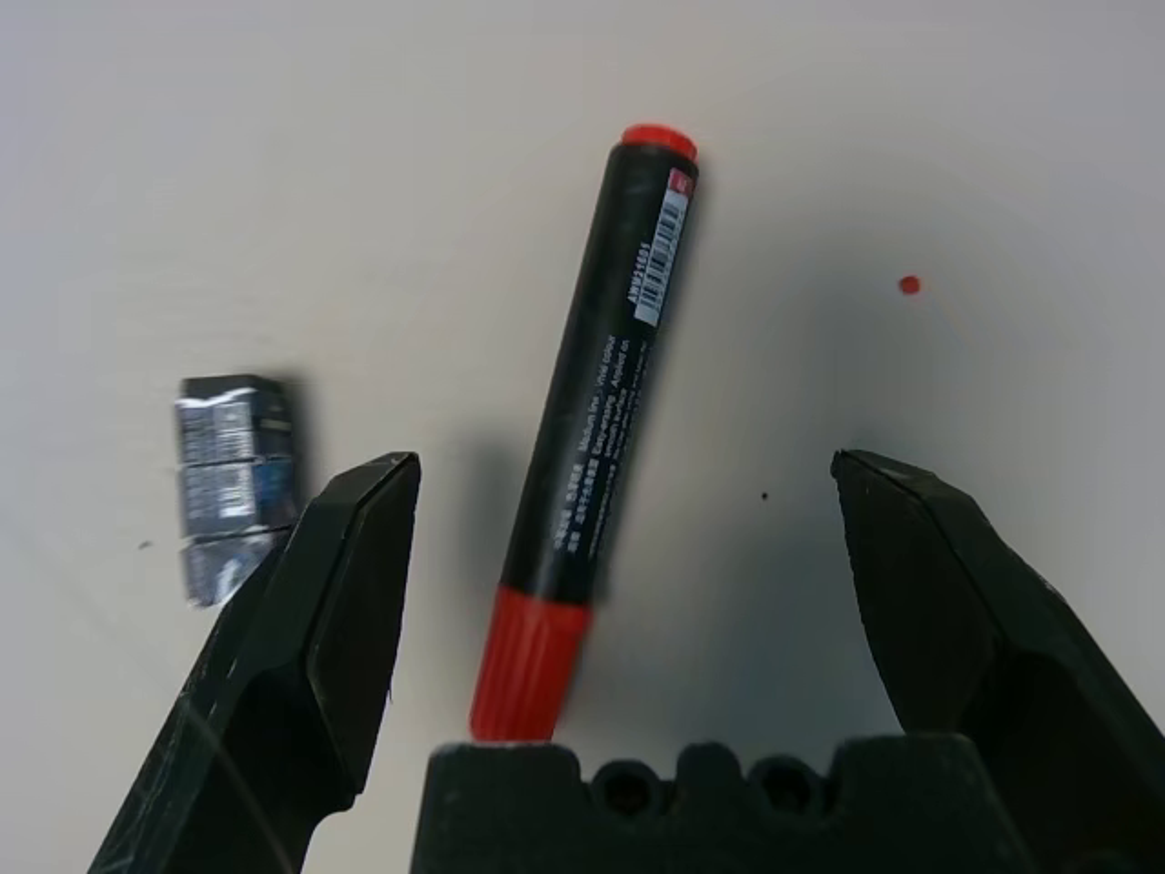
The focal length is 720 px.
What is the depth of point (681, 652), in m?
0.148
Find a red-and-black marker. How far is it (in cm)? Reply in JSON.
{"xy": [648, 182], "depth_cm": 13.7}
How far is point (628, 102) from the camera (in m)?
0.155
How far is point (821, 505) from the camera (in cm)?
15.0
